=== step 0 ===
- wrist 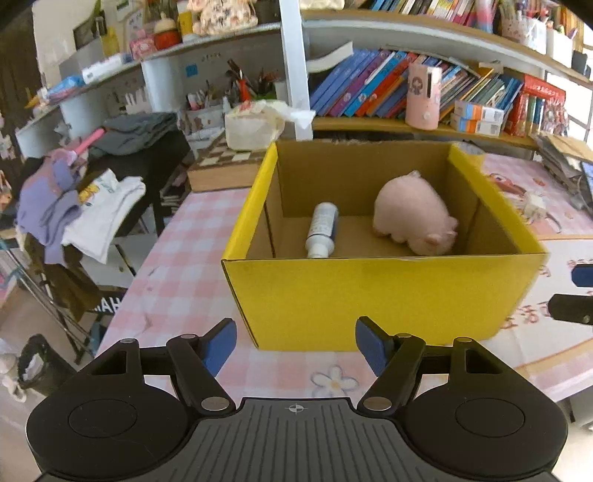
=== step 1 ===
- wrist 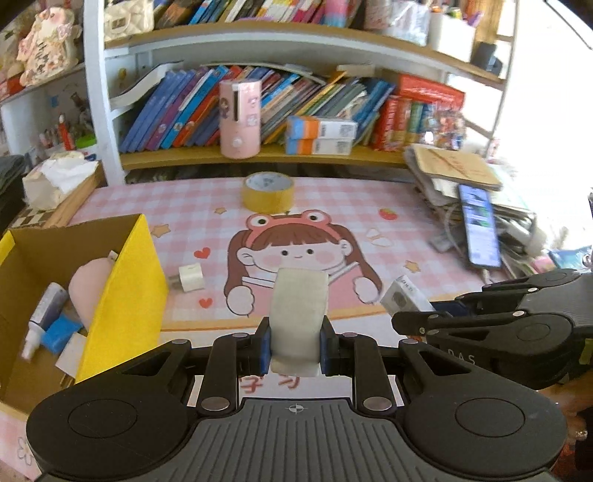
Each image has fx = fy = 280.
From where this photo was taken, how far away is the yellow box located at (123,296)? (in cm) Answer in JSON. {"estimate_cm": 19.8}
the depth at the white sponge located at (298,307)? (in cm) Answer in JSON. {"estimate_cm": 13.2}
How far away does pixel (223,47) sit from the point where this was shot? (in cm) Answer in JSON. {"estimate_cm": 56.0}
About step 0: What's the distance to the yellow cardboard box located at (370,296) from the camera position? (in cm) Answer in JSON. {"estimate_cm": 18.0}
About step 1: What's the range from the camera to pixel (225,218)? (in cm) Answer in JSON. {"estimate_cm": 44.5}
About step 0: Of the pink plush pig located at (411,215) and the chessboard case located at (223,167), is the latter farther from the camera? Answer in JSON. {"estimate": true}
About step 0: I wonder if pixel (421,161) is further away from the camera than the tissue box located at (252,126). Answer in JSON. {"estimate": false}
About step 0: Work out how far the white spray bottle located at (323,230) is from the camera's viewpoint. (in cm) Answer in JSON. {"estimate_cm": 31.5}
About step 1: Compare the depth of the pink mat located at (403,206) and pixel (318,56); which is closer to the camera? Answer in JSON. {"estimate": "pink mat located at (403,206)"}
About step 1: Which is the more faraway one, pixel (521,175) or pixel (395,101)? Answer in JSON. {"estimate": "pixel (521,175)"}
